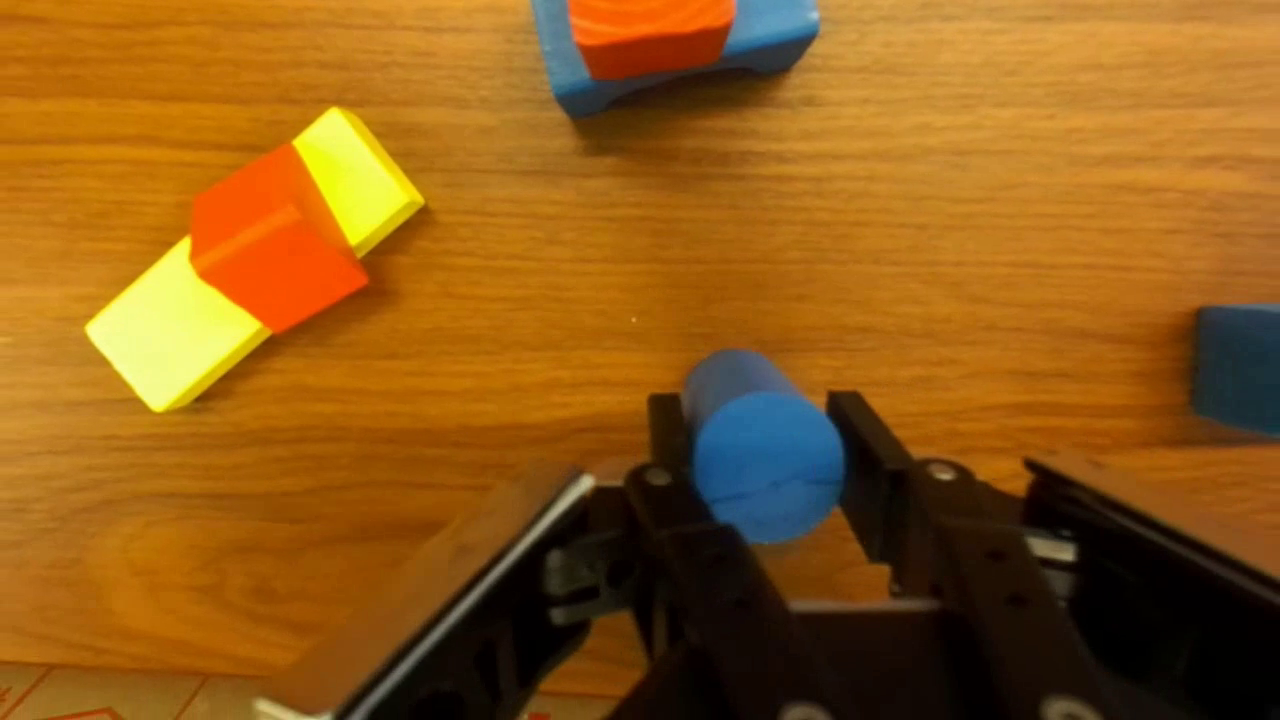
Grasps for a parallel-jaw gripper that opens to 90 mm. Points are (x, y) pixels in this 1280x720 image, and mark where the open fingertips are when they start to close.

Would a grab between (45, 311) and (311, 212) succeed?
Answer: No

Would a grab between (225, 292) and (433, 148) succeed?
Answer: Yes

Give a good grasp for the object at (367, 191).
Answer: [[223, 155], [393, 302]]

